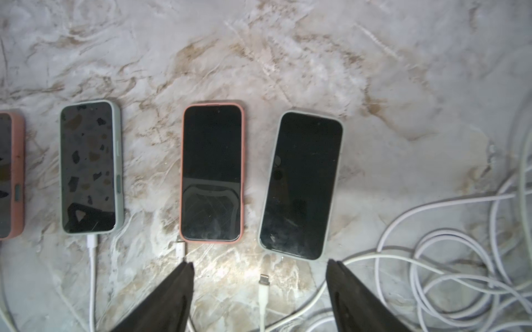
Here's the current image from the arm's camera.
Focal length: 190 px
**Question:** How broad is the green phone? [m]
**Answer:** 0.070

**Question:** The loose connector at (263,280) from the green phone at (302,185), distance? [m]
**Answer:** 0.108

